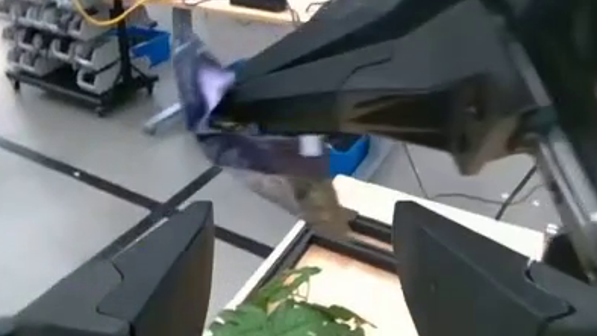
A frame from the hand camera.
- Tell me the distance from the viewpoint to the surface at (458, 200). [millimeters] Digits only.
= 2318
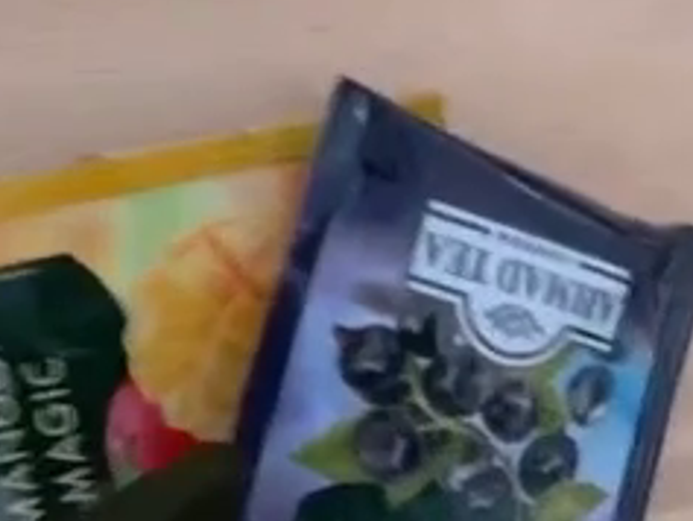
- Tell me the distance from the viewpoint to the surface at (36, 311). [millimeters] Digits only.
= 124
